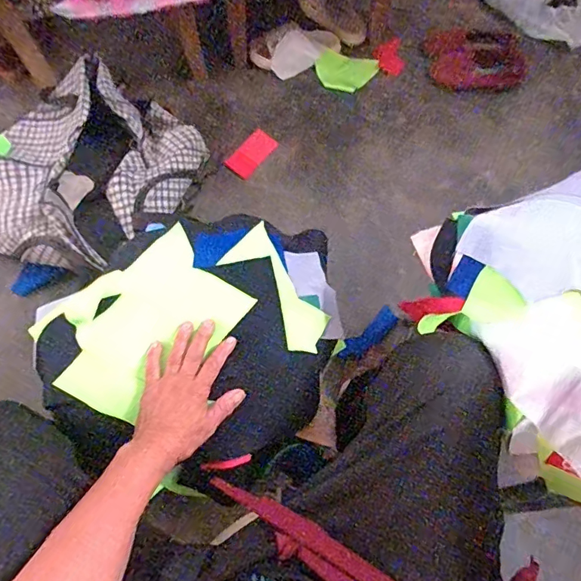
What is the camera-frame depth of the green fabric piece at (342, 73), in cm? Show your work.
Edges: (315, 61), (375, 75)
Actual size across the view ≈ 14.9 cm
Apparent size = √((375 - 315)² + (75 - 61)²) = 62 px
Focal length ≈ 470 px
Distance from the camera = focal length × actual size / apparent size = 470 × 14.9 / 62 = 113.0 cm
